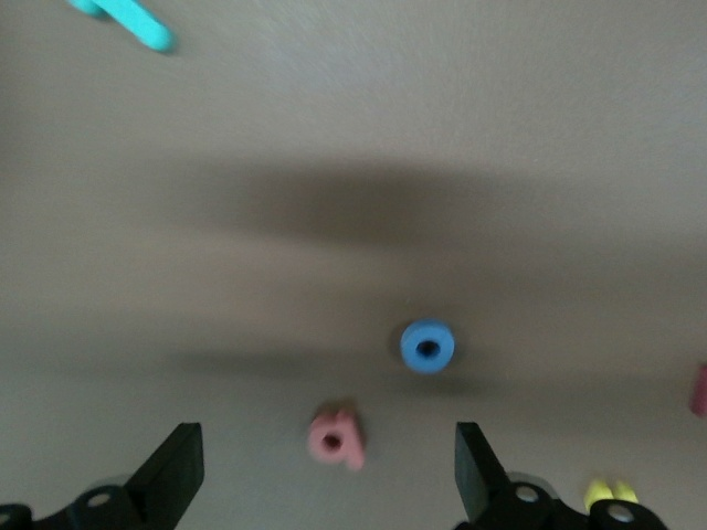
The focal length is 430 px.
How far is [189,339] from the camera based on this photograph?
212 mm

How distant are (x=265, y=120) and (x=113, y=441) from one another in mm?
191

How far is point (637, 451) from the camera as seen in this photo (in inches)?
9.52

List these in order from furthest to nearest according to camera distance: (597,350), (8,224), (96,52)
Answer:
(597,350) > (8,224) > (96,52)

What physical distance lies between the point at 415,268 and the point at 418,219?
0.024m

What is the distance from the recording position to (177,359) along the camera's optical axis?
21.6cm

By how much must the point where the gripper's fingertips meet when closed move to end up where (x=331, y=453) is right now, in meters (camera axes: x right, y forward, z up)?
(-0.003, 0.064, -0.036)

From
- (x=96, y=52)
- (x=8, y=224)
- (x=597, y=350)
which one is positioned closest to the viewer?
(x=96, y=52)

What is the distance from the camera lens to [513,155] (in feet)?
0.600

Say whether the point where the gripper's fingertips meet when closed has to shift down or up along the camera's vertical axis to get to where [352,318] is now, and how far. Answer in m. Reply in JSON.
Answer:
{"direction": "up", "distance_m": 0.039}

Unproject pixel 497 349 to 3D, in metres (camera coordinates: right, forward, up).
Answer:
(0.071, 0.217, -0.040)

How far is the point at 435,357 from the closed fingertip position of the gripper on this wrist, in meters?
0.071

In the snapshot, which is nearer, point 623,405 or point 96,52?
point 96,52

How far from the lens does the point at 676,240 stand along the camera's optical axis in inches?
7.78

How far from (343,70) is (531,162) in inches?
3.50

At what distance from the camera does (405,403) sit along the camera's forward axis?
22.8 cm

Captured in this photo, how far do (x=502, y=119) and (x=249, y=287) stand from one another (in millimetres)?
134

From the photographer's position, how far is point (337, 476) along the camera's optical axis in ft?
0.801

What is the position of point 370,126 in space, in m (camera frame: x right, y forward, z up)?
(0.006, 0.178, 0.060)

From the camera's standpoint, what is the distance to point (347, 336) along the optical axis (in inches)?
8.37

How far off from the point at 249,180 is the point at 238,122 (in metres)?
0.024

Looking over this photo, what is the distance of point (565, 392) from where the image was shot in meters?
0.227

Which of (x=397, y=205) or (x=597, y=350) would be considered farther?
(x=597, y=350)

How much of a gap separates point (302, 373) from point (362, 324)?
42 millimetres

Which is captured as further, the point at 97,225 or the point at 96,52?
the point at 97,225

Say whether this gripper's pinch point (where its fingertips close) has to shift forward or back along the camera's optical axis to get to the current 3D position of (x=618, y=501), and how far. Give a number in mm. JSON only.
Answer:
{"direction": "back", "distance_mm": 66}

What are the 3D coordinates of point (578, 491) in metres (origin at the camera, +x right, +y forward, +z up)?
(0.131, 0.252, -0.132)
